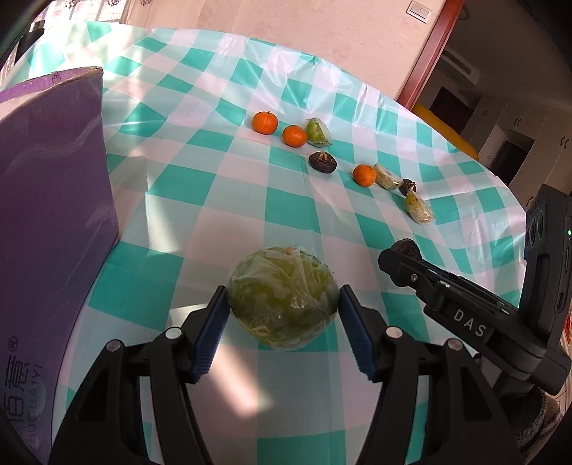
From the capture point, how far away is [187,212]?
0.571 feet

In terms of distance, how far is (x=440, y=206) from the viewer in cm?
36.4

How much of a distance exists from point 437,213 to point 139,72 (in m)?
0.610

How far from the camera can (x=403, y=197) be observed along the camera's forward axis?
38.7 cm

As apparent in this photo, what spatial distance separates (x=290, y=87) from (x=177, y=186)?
0.343 metres

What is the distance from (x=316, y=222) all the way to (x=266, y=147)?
0.158 metres

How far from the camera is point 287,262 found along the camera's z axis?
0.108 m

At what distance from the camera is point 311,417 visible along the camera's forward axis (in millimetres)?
97

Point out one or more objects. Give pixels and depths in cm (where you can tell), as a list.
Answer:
- purple box [50,200]
- plastic-wrapped green fruit [282,306]: 9.4 cm

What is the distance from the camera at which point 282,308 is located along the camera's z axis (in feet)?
0.307

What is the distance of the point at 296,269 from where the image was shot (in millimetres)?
105

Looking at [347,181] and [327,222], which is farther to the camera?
[347,181]

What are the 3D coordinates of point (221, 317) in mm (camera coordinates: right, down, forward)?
(-31, 41, 100)

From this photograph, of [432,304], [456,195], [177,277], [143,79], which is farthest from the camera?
[456,195]

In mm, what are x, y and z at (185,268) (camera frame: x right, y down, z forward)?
(-69, 23, 139)

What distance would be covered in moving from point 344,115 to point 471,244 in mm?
377

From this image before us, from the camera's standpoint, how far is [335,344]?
13.9 cm

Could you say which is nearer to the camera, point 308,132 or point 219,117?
point 219,117
